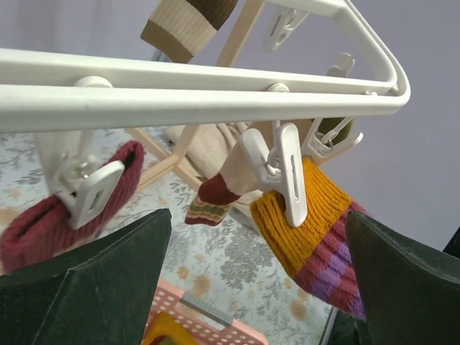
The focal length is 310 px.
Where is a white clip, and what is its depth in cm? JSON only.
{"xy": [290, 17], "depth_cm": 24.3}
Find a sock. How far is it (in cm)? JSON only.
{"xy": [309, 247], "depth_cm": 16.0}
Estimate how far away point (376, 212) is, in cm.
79.1
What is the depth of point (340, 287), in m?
0.15
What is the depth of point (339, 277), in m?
0.16
